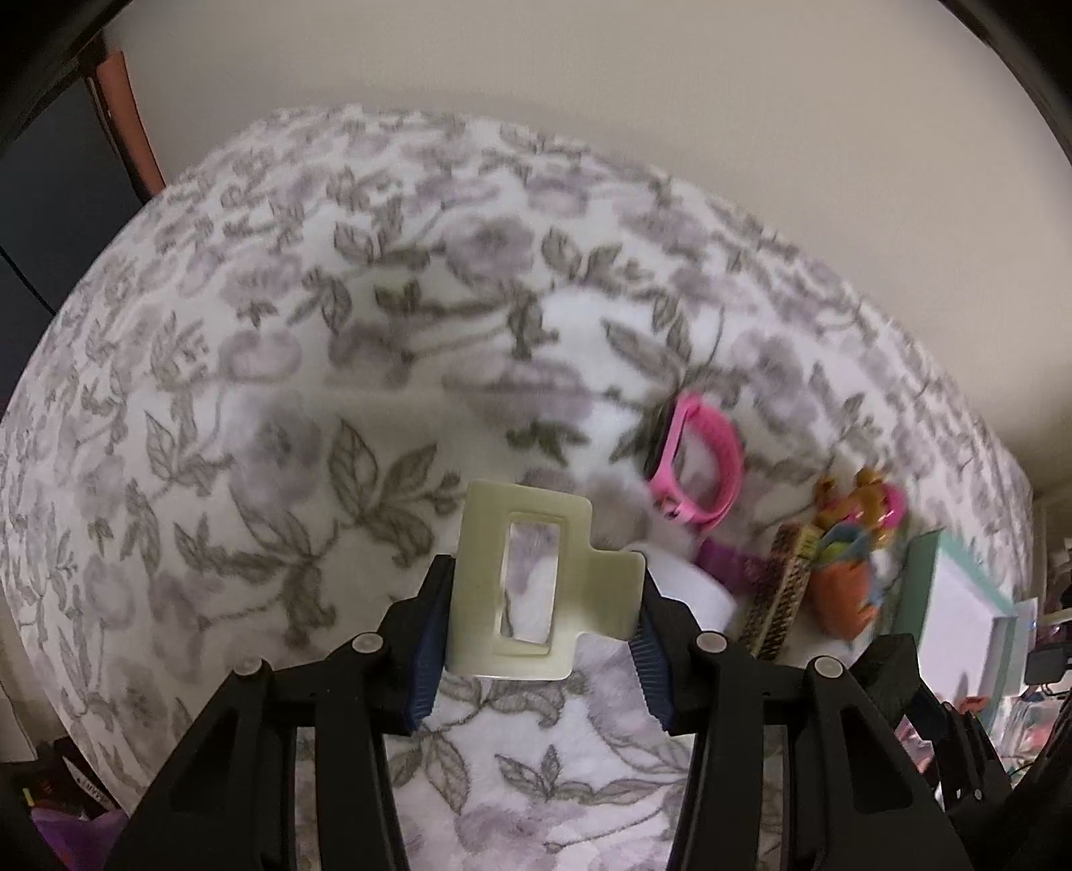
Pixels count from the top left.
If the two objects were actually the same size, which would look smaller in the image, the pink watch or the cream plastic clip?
The pink watch.
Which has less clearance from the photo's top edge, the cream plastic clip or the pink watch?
The pink watch.
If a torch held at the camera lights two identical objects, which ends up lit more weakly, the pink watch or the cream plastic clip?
The pink watch.
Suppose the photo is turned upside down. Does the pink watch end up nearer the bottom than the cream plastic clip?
Yes.
